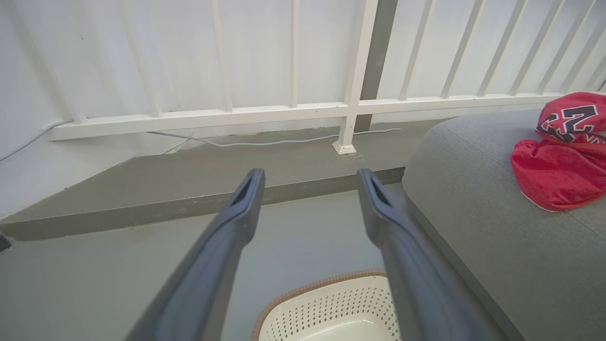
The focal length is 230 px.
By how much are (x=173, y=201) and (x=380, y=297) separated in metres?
0.562

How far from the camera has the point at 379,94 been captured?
40.95 inches

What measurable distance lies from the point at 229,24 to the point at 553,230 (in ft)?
3.062

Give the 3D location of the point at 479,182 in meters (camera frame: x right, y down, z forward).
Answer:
(0.347, 0.039, 0.441)

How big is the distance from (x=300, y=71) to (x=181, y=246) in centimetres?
71.9

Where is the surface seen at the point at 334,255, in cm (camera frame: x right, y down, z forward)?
(8.5, 24.4, 60.1)

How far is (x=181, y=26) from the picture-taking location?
2.328ft

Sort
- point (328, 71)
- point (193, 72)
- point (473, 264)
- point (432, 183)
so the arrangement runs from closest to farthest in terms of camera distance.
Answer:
1. point (473, 264)
2. point (432, 183)
3. point (193, 72)
4. point (328, 71)

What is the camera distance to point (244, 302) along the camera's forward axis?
1.635 feet

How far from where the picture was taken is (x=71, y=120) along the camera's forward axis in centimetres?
56.6

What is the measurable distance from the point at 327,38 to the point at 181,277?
94.3 centimetres

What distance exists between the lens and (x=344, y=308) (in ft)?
1.507

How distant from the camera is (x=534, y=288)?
13.87 inches

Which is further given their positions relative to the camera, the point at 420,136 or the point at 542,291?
the point at 420,136

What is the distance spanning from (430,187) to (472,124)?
0.171 metres

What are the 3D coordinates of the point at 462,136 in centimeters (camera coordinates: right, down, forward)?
(35.4, -5.8, 50.2)

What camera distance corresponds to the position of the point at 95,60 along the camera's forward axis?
1.932 ft

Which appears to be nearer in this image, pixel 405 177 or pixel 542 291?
pixel 542 291

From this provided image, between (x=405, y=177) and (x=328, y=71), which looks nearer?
(x=405, y=177)

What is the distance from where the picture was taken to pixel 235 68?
82.6 centimetres

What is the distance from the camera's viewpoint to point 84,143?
2.066 feet

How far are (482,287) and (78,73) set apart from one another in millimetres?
1071

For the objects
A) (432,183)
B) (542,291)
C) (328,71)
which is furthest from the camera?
(328,71)
